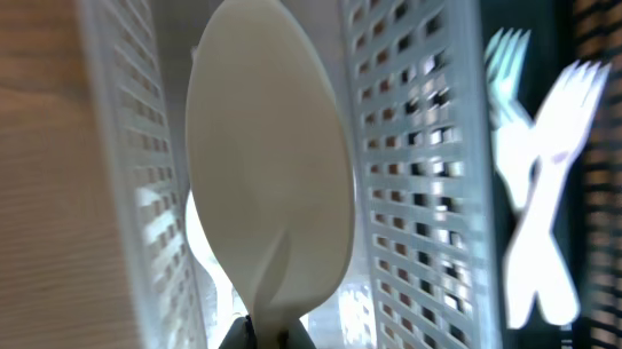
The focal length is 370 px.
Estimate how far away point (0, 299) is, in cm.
20.0
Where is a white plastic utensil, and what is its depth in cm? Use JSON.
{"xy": [537, 272], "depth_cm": 22.9}
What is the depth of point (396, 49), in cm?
16.2
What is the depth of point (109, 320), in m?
0.209
